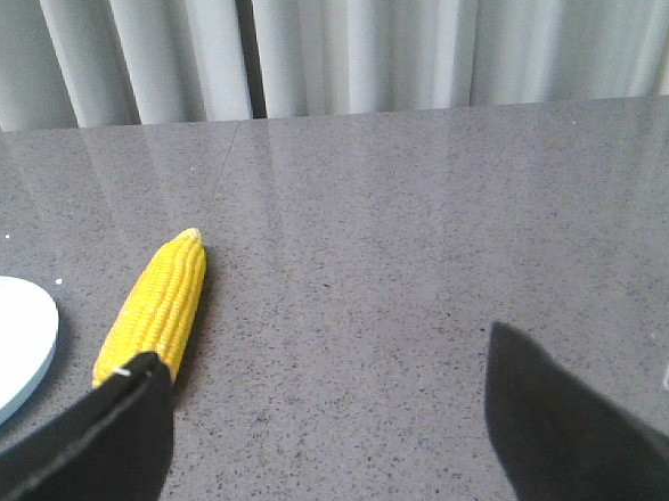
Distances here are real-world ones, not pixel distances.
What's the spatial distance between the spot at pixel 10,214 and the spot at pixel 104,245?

134 mm

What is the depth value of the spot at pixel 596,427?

81 mm

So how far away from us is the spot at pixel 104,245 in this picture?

523 mm

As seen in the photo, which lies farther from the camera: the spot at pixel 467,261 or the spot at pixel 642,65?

the spot at pixel 642,65

